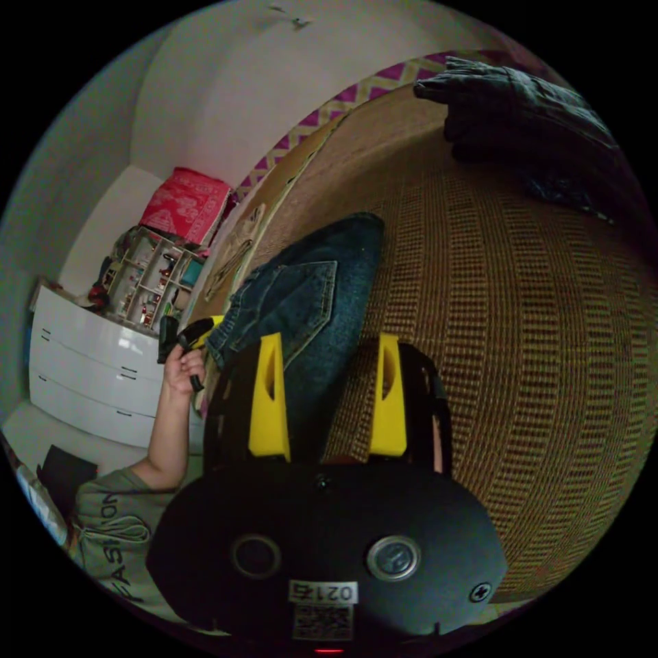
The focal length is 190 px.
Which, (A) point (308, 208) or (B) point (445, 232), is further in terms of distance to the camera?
(A) point (308, 208)

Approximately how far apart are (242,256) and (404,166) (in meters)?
0.674

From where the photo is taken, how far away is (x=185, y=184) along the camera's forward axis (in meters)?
1.769

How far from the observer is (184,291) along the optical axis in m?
2.340

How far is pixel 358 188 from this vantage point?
0.376 m

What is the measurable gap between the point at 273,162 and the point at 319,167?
174.0 centimetres

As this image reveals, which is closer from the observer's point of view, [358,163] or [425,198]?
[425,198]

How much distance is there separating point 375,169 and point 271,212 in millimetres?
548

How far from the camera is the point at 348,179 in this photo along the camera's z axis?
424 millimetres

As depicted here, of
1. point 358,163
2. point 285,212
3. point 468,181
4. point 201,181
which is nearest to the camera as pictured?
point 468,181

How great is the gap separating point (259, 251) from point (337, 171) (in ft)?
1.245

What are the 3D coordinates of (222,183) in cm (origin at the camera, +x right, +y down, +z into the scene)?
(-150.6, -210.9, 199.3)

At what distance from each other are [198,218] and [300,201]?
2.473m

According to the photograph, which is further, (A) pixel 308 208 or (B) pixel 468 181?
(A) pixel 308 208

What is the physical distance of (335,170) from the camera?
0.507 meters

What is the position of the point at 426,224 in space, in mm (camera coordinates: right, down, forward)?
(132, -151, 225)

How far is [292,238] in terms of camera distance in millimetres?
488

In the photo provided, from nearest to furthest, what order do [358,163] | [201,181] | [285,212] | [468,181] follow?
[468,181], [358,163], [285,212], [201,181]

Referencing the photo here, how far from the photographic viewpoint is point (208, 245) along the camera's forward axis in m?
2.234

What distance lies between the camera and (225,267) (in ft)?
2.565

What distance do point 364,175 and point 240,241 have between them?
1.954 feet

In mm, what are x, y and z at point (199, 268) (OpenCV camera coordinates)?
(-1938, -982, 2420)

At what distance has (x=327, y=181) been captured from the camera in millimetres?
500
